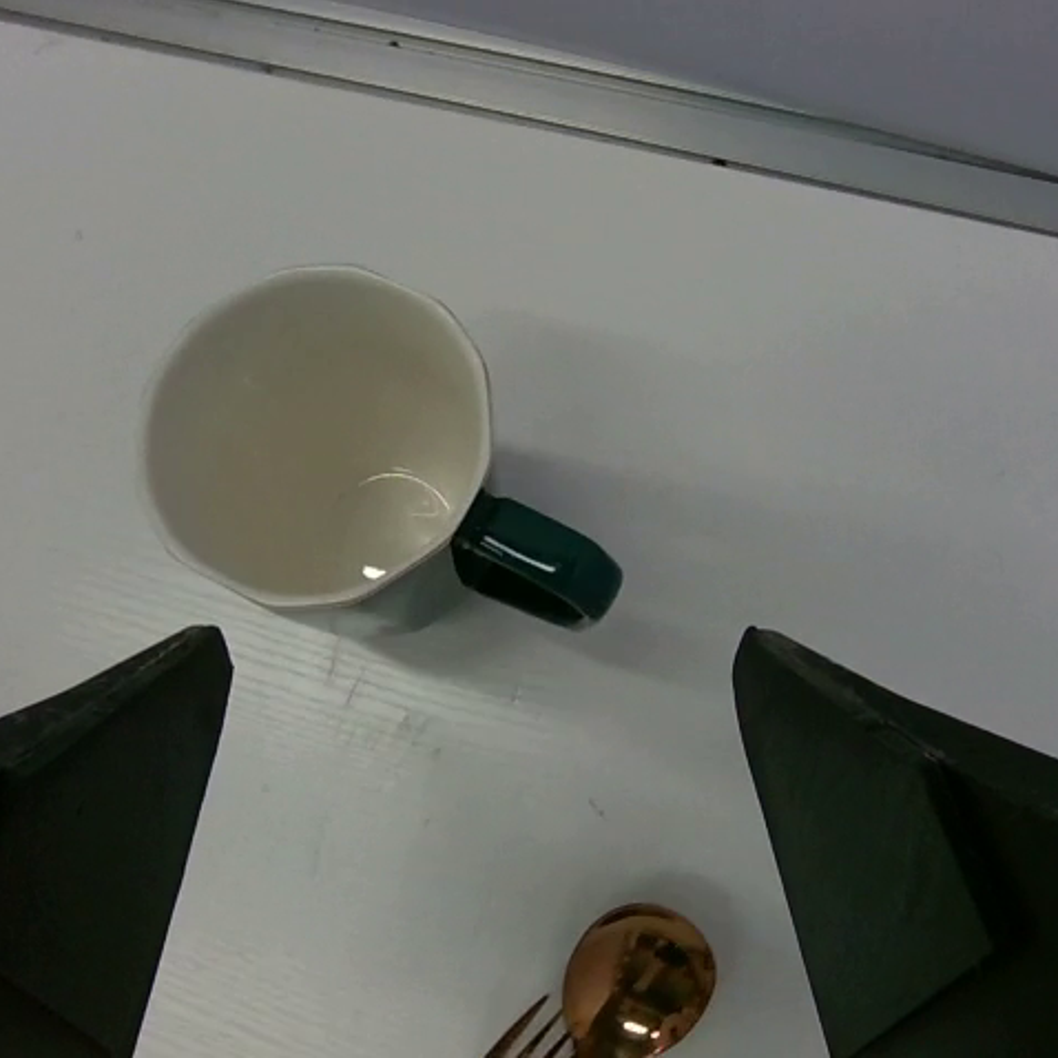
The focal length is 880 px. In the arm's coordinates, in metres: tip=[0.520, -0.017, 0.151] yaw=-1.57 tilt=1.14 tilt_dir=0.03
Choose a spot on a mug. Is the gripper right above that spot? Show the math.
Mug: at (317, 432)
Going straight down, the gripper lands at: (508, 710)
Gap right in the picture: about -0.046 m
Gap up in the picture: about 0.064 m
Picture right, in the arm's axes = (cos(yaw), sin(yaw)) = (cos(-1.57), sin(-1.57)) = (0.001, -1.000)
Picture up, in the arm's axes = (-sin(yaw), cos(yaw)) = (1.000, 0.001)
Move = gap right * picture right + gap up * picture up = -0.046 * (0.001, -1.000) + 0.064 * (1.000, 0.001) = (0.064, 0.046) m
New position = tip + move = (0.520, -0.017) + (0.064, 0.046) = (0.584, 0.029) m
Length of the move = sqrt(0.064^2 + 0.046^2) = 0.079 m
Lined up (within 0.02 m)? 0.079 >= 0.02, so no
